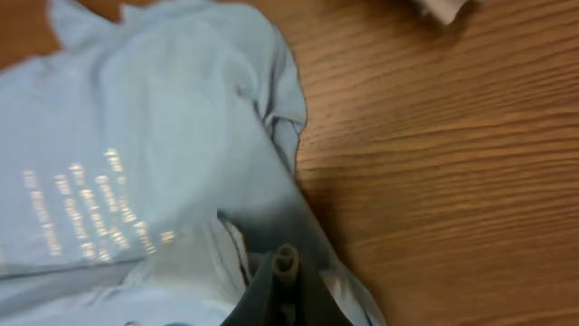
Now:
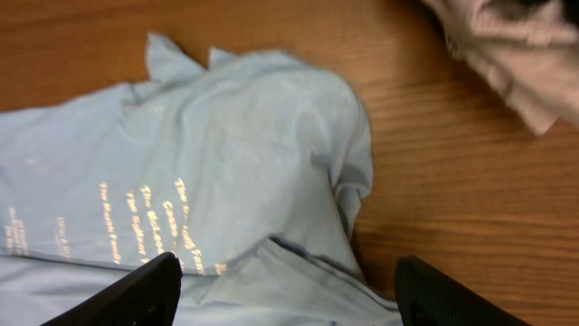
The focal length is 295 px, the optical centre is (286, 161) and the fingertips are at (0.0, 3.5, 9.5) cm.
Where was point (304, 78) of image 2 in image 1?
[217, 14]
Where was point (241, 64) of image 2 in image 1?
[151, 11]
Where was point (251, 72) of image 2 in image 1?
[162, 18]
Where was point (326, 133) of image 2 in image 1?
[249, 67]
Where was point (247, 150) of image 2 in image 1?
[172, 99]
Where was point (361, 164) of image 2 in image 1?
[290, 95]
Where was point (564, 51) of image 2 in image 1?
out of view
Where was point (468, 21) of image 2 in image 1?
out of view
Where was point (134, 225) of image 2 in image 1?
[68, 209]
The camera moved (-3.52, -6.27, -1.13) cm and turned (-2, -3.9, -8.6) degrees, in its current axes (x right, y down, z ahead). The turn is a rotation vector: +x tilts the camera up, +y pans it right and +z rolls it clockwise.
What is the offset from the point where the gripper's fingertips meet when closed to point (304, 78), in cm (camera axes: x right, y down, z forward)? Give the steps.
Same point in image 1: (217, 14)
Lens distortion: small
Without the rotation = (217, 14) rotated by (2, 3.9, 8.6) degrees = (260, -5)
Disparity in y = -5 - 78 = -83 px
Pixels from centre = -5 - 161 = -166 px
Depth = (focal length · move down - pixels from centre · move ahead) / disparity = (295 · (-6.27) - (-166) · (-1.13)) / (-83) = (-1849.65 - 187.58) / (-83) = -2037.23 / (-83) = 24.5 cm
Right of the camera = (x - centre x) · depth / focal length = (304 - 286) · 24.5 / 295 = 1.5 cm
Down from the camera = (y - centre y) · depth / focal length = (78 - 161) · 24.5 / 295 = -6.9 cm
From the fingertips = (right, down, depth) - fingertips = (1.5, -6.9, 24.5) - (0.0, 3.5, 9.5) = (1.5, -10.4, 15.0) cm
Would closing now pinch that exact spot? no
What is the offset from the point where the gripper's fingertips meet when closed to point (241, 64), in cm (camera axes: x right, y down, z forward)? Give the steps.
Same point in image 1: (151, 11)
Lens distortion: small
Without the rotation = (151, 11) rotated by (2, 3.9, 8.6) degrees = (196, -15)
Disparity in y = -15 - 64 = -79 px
Pixels from centre = -15 - 161 = -176 px
Depth = (focal length · move down - pixels from centre · move ahead) / disparity = (295 · (-6.27) - (-176) · (-1.13)) / (-79) = (-1849.65 - 198.88) / (-79) = -2048.53 / (-79) = 25.9 cm
Right of the camera = (x - centre x) · depth / focal length = (241 - 286) · 25.9 / 295 = -4.0 cm
Down from the camera = (y - centre y) · depth / focal length = (64 - 161) · 25.9 / 295 = -8.5 cm
From the fingertips = (right, down, depth) - fingertips = (-4.0, -8.5, 25.9) - (0.0, 3.5, 9.5) = (-4.0, -12.0, 16.4) cm
Would closing now pinch that exact spot? no
